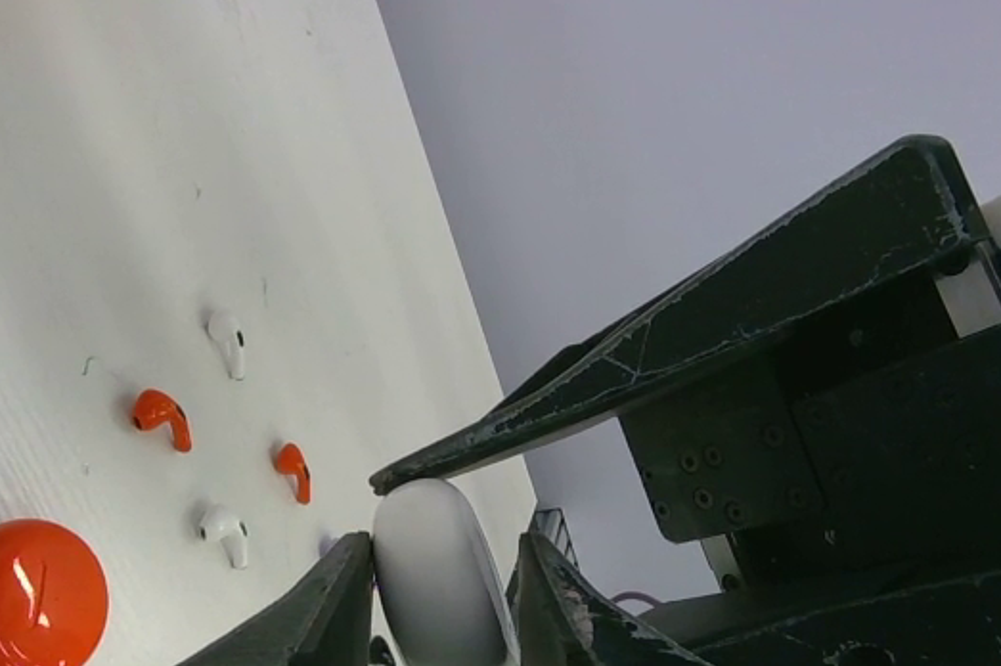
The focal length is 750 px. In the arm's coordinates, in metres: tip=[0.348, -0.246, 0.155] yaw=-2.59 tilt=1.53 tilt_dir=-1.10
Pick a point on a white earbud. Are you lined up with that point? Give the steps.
White earbud: at (222, 322)
Where the gripper would land if it went straight down: (7, 640)
Error right in the image ~ 0.061 m
Error up in the image ~ 0.174 m
Image right, in the arm's axes = (cos(yaw), sin(yaw)) = (cos(-2.59), sin(-2.59)) = (-0.852, -0.524)
Image up, in the arm's axes = (-sin(yaw), cos(yaw)) = (0.524, -0.852)
Move = error right * image right + error up * image up = 0.061 * (-0.852, -0.524) + 0.174 * (0.524, -0.852) = (0.039, -0.180) m
Target = tip + move = (0.348, -0.246) + (0.039, -0.180) = (0.387, -0.426) m
Distance to move = sqrt(0.039**2 + (-0.180)**2) = 0.184 m
Lined up (within 0.02 m)? 0.184 >= 0.02, so no
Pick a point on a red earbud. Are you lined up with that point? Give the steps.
Red earbud: at (155, 408)
Where the gripper would land if it went straight down: (7, 640)
Error right in the image ~ 0.034 m
Error up in the image ~ 0.103 m
Image right, in the arm's axes = (cos(yaw), sin(yaw)) = (cos(-2.59), sin(-2.59)) = (-0.852, -0.524)
Image up, in the arm's axes = (-sin(yaw), cos(yaw)) = (0.524, -0.852)
Move = error right * image right + error up * image up = 0.034 * (-0.852, -0.524) + 0.103 * (0.524, -0.852) = (0.025, -0.106) m
Target = tip + move = (0.348, -0.246) + (0.025, -0.106) = (0.373, -0.352) m
Distance to move = sqrt(0.025**2 + (-0.106)**2) = 0.109 m
Lined up (within 0.02 m)? 0.109 >= 0.02, so no
